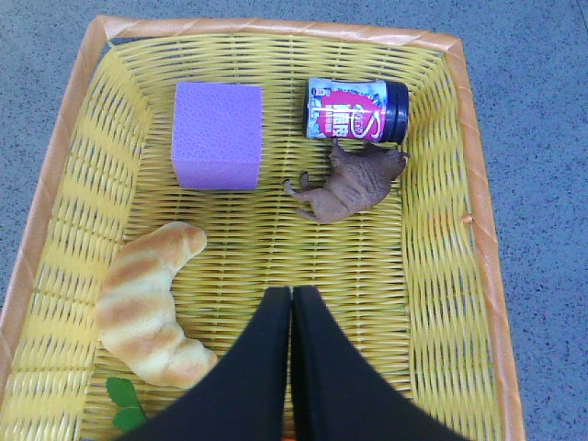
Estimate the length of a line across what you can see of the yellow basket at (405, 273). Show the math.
Actual span ≈ 29.2 cm
Opposite edges: (26, 227), (493, 227)
Apparent span = 493 - 26 = 467 px
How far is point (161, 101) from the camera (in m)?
0.373
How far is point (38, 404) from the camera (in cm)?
26.2
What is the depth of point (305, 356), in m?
0.081
